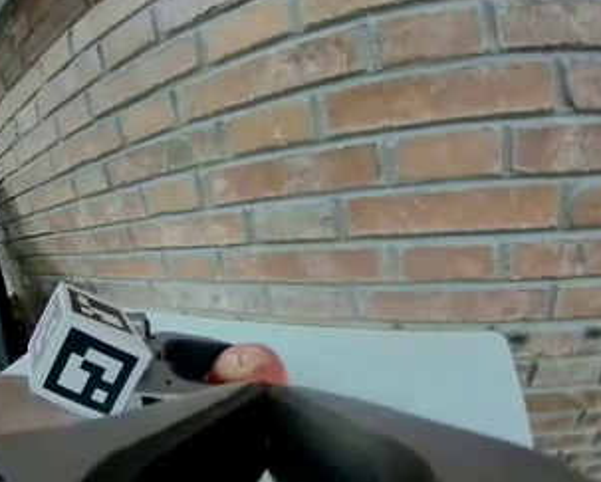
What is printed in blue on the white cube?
The printed markers are black, not blue.
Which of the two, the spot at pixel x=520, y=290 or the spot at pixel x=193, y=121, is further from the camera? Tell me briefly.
I think the spot at pixel x=193, y=121.
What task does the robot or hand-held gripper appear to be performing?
Possibly reaching for or handling an apple.
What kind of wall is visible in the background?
A brick wall.
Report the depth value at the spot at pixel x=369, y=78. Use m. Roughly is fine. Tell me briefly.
Around 0.27 m.
